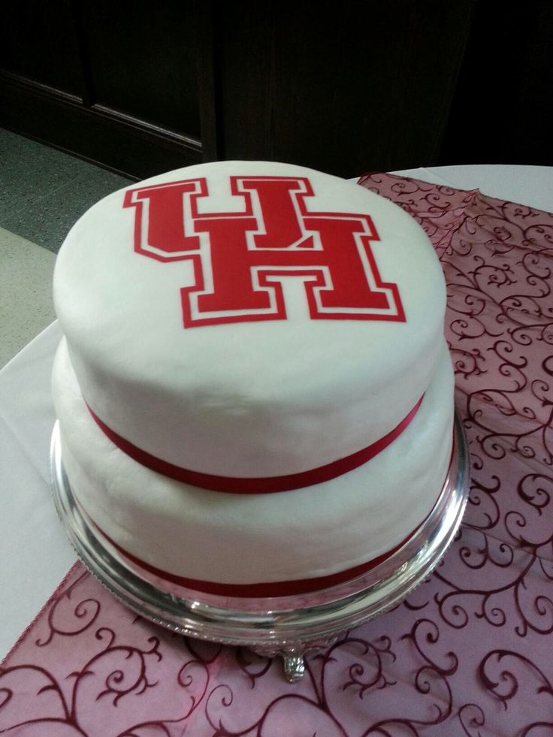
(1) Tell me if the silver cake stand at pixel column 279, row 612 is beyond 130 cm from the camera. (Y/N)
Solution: N
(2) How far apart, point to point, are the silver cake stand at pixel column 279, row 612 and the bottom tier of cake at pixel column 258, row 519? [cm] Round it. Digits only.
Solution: 11
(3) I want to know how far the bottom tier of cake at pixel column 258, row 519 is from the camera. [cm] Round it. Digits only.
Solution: 73
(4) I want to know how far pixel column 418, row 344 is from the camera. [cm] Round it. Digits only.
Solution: 72
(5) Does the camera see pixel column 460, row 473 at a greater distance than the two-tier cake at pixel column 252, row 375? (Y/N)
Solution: Y
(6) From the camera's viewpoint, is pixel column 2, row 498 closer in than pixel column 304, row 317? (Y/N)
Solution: N
